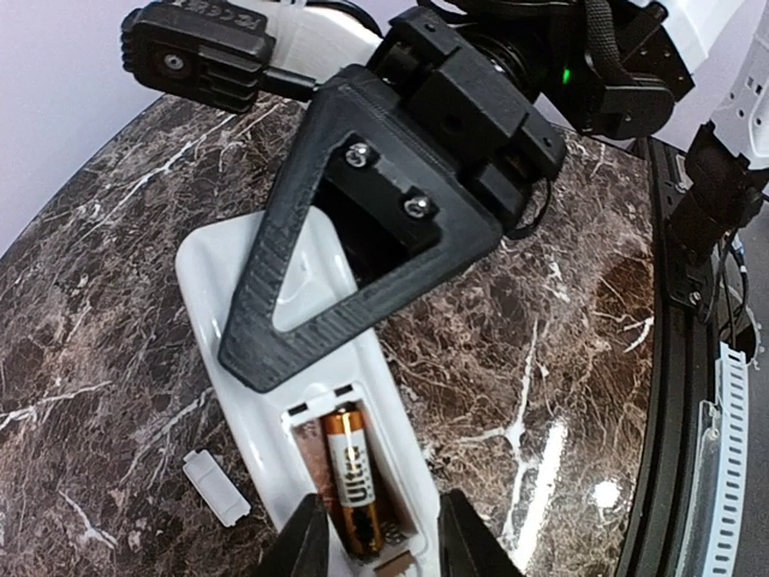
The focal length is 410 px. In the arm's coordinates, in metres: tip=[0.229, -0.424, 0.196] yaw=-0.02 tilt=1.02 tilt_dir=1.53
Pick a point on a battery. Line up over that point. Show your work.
Battery: at (345, 429)
Spot straight below the gripper: (382, 512)
Gap right in the picture ~ -0.009 m
Gap up in the picture ~ 0.021 m
Picture right, in the arm's axes = (cos(yaw), sin(yaw)) = (cos(-0.02), sin(-0.02)) = (1.000, -0.020)
Picture up, in the arm's axes = (-sin(yaw), cos(yaw)) = (0.020, 1.000)
Move = gap right * picture right + gap up * picture up = -0.009 * (1.000, -0.020) + 0.021 * (0.020, 1.000) = (-0.009, 0.021) m
Target = tip + move = (0.229, -0.424) + (-0.009, 0.021) = (0.220, -0.403) m
Distance to move = sqrt((-0.009)**2 + 0.021**2) = 0.023 m
Lined up before the move (within 0.02 m)? 0.023 >= 0.02, so no
